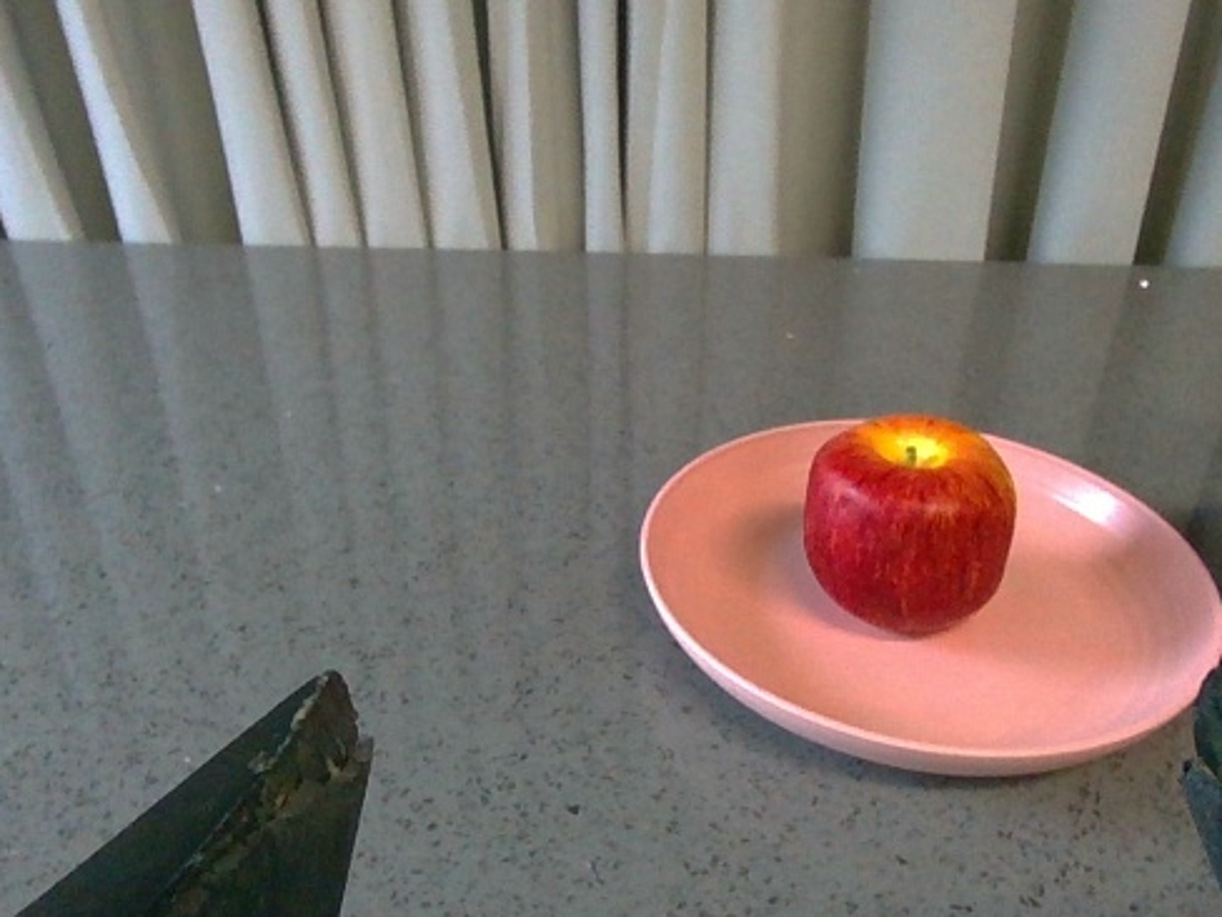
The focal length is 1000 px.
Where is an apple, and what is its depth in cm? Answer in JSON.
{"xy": [910, 504], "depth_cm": 30.3}
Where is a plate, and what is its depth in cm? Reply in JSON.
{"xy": [1095, 642], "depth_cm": 33.5}
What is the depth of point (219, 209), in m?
0.742
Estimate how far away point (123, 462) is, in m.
0.447
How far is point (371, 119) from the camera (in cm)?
67.7
